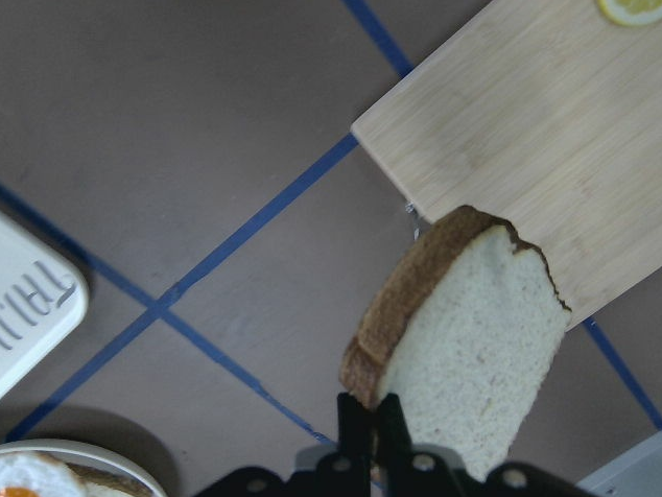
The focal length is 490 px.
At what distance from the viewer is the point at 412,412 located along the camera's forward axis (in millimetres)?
160

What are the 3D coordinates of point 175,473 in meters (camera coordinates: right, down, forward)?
(-0.135, 0.196, 0.422)

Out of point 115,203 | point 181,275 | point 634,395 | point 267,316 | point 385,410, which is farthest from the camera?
point 634,395

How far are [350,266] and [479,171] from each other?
0.11 meters

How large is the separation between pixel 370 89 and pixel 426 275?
181 millimetres

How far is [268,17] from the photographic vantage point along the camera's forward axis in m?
0.28

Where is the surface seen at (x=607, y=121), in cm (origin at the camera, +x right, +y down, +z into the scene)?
(17.8, -8.2, 31.1)

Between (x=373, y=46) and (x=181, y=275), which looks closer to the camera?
(x=373, y=46)

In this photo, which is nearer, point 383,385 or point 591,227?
point 383,385

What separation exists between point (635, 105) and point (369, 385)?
27.8cm

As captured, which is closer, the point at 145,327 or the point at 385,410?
the point at 385,410

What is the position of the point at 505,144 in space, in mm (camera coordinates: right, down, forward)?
(111, -66, 308)

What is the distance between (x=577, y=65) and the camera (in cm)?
29.4

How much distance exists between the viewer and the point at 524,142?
307 mm

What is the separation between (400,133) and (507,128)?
68 mm

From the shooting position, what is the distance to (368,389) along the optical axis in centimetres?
14.9

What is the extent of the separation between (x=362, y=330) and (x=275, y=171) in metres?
0.18

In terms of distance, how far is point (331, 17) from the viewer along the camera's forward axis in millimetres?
281

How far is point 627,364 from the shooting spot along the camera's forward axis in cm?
43.0

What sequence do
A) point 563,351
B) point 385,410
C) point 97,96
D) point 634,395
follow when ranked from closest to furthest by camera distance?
point 385,410
point 97,96
point 563,351
point 634,395

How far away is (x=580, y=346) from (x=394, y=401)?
32.8cm

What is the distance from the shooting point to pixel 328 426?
0.42 m

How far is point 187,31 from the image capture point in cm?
27.6
